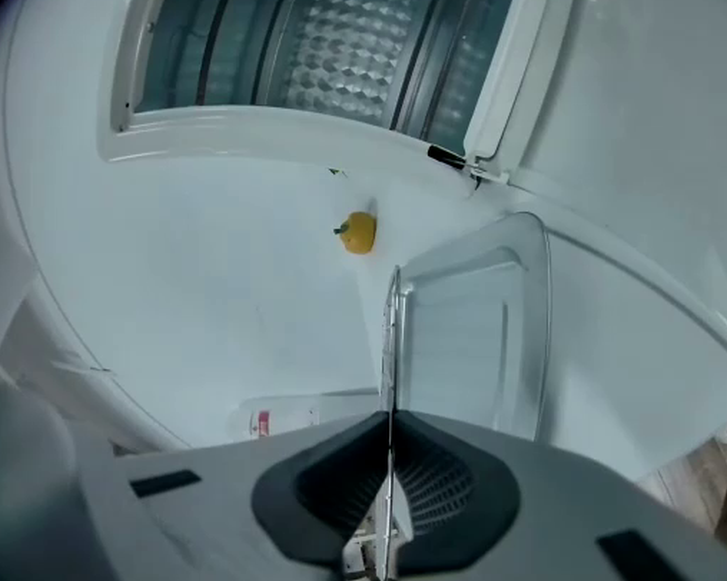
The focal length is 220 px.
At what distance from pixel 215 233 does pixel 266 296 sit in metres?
0.244

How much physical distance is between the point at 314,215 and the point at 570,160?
21.12 inches

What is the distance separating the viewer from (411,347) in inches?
9.81

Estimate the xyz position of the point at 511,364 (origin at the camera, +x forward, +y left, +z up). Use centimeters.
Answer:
(10.9, -9.1, -4.5)

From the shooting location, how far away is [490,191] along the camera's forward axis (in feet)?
0.444

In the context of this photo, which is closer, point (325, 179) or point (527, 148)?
point (527, 148)

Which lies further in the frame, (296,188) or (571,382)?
(296,188)

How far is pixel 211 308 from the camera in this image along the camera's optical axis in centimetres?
67.1

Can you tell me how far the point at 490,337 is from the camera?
131 mm

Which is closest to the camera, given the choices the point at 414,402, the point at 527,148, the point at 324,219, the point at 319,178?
the point at 527,148

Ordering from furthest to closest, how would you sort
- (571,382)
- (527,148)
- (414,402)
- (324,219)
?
(324,219) > (414,402) > (527,148) > (571,382)

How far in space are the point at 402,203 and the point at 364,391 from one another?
1.092m

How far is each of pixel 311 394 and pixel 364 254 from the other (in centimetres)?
91.3

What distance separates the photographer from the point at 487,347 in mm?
133

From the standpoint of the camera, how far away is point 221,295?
25.53 inches

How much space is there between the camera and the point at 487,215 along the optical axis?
5.51 inches

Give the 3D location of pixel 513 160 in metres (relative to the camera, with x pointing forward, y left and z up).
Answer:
(0.093, -0.080, 0.074)

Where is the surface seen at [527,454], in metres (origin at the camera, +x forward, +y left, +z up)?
(0.048, -0.054, -0.055)

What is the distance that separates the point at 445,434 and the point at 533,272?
8.6cm

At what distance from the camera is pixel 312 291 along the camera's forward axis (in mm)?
684

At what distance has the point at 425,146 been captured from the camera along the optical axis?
0.115 meters

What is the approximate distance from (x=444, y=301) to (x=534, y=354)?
0.357 ft

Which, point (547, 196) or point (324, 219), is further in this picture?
point (324, 219)
